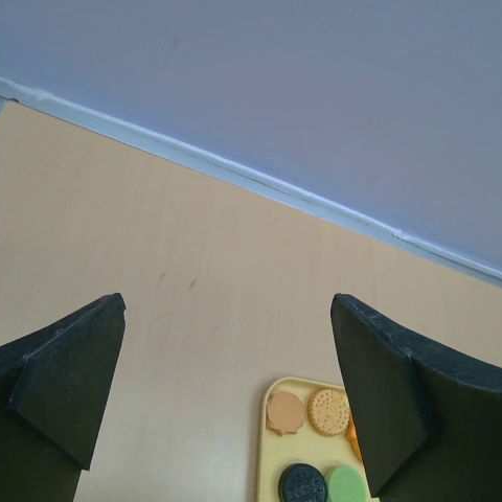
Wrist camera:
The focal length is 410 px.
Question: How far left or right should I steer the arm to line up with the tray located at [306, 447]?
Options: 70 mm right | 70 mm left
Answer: 70 mm right

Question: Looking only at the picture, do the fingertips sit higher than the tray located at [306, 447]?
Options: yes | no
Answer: yes

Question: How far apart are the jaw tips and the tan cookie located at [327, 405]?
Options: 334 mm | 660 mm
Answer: 334 mm

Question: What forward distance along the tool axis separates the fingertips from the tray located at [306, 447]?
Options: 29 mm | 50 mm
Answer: 29 mm

